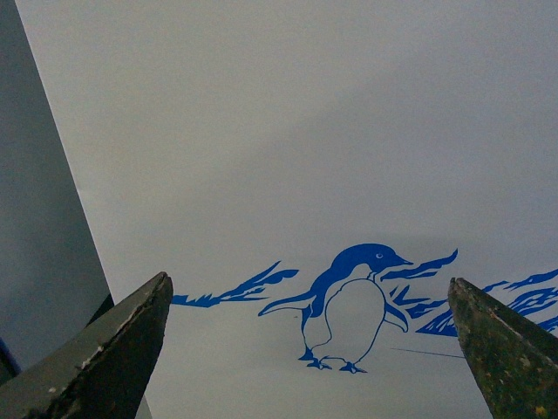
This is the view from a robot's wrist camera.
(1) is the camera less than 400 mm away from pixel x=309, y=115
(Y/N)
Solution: Y.
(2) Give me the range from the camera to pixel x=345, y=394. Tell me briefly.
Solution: 302 mm or so.
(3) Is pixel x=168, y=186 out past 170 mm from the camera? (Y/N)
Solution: Y.
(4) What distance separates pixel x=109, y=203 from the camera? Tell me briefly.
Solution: Estimated at 229 mm.
